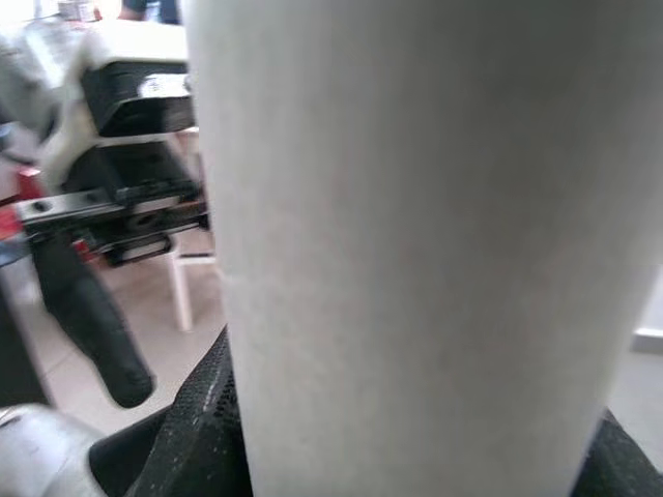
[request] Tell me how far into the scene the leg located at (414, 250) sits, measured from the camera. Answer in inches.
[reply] 1.9
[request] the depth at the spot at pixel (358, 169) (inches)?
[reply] 1.8
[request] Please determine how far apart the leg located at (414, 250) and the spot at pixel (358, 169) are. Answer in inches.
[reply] 0.4
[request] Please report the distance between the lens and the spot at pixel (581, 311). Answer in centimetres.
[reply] 5.2
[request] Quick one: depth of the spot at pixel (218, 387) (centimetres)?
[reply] 6.8
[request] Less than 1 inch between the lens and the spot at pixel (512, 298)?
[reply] nope
